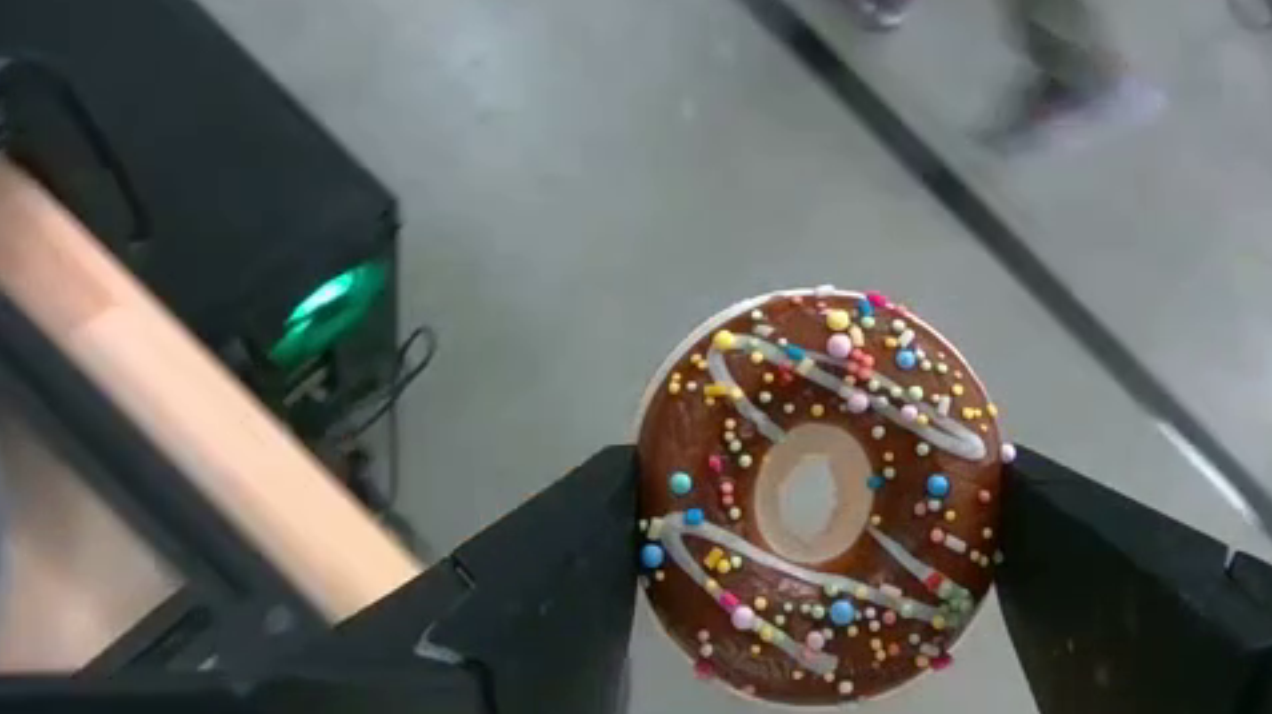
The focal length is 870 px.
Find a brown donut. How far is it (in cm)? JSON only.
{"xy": [814, 606], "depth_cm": 9.6}
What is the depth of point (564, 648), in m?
0.073
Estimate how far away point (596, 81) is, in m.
1.371
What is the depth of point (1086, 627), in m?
0.081
